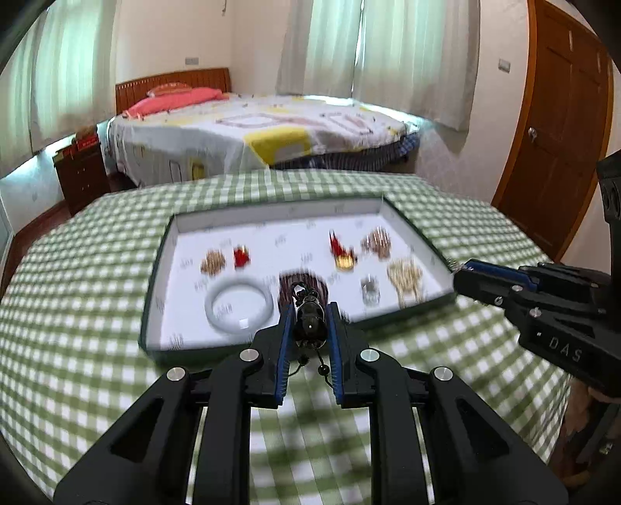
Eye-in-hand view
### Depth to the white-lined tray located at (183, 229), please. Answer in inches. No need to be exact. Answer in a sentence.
From where the picture was taken, the white-lined tray located at (183, 229) is about 12 inches away.

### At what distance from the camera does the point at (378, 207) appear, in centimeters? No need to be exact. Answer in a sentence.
The distance from the camera to the point at (378, 207) is 39 centimeters.

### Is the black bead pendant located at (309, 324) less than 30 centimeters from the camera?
Yes

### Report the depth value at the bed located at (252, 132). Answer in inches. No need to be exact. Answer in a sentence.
The camera is separated from the bed located at (252, 132) by 22 inches.

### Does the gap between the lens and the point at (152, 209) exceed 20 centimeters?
Yes

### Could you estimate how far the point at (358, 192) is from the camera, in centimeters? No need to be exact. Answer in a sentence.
Along the camera's viewing axis, the point at (358, 192) is 44 centimeters out.

